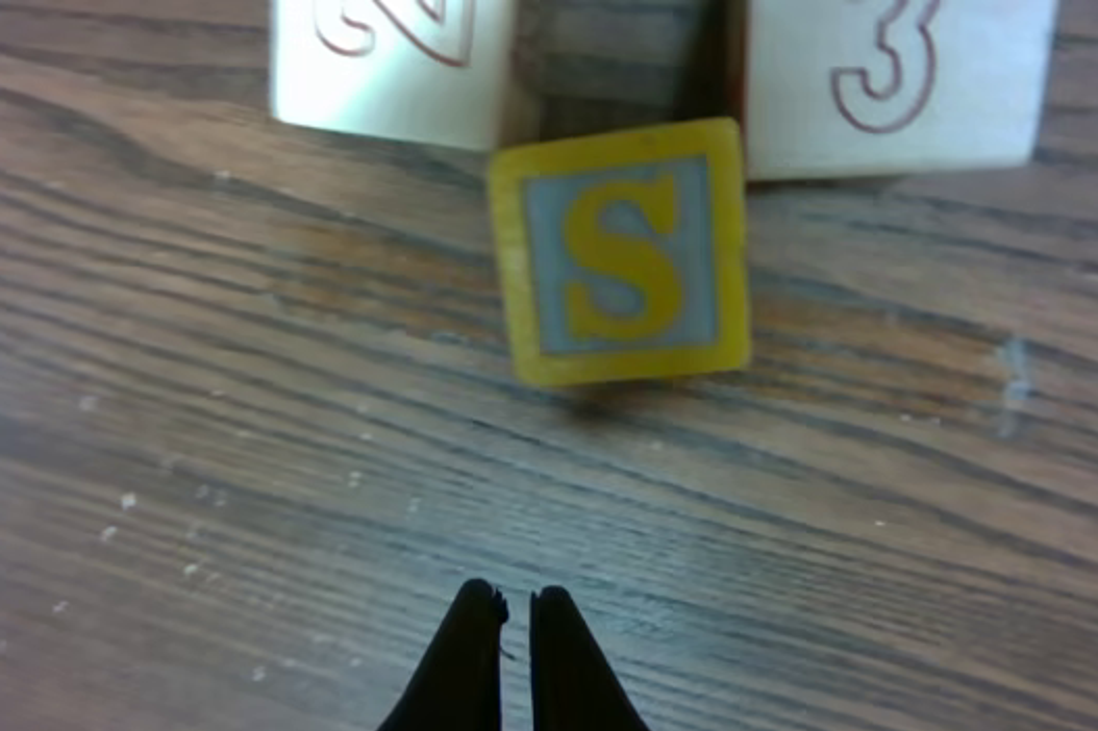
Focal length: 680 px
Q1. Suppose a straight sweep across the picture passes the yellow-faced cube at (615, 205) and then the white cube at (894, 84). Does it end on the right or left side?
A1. Right

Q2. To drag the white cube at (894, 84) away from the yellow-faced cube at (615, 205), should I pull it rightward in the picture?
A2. Yes

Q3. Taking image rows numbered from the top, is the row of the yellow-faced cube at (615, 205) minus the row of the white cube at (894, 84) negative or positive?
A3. Positive

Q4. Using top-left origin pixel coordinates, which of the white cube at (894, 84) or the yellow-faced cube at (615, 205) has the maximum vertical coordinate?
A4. The yellow-faced cube

